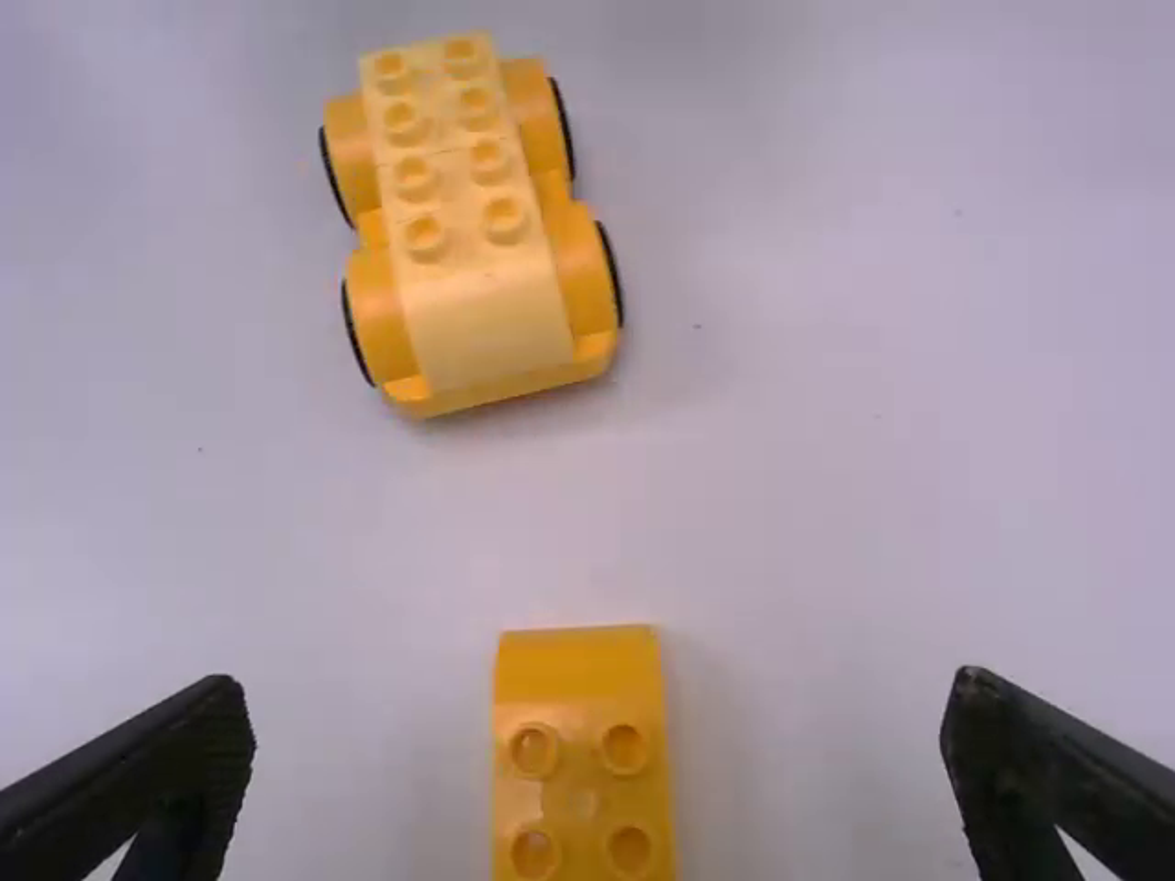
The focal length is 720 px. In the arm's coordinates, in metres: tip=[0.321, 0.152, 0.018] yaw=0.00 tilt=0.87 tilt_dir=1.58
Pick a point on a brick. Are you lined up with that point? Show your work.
Brick: at (582, 760)
Spot straight below the gripper: (598, 724)
Offset right in the image ≈ -0.002 m
Offset up in the image ≈ -0.005 m
Image right, in the arm's axes = (cos(yaw), sin(yaw)) = (cos(0.00), sin(0.00)) = (1.000, 0.000)
Image up, in the arm's axes = (-sin(yaw), cos(yaw)) = (0.000, 1.000)
Move = offset right × image right + offset up × image up = -0.002 × (1.000, 0.000) + (-0.005) × (0.000, 1.000) = (-0.002, -0.005) m
Target = tip + move = (0.321, 0.152) + (-0.002, -0.005) = (0.319, 0.147) m
Length of the move = √((-0.002)² + (-0.005)²) = 0.005 m
Lined up (within 0.02 m)? 0.005 < 0.02, so yes
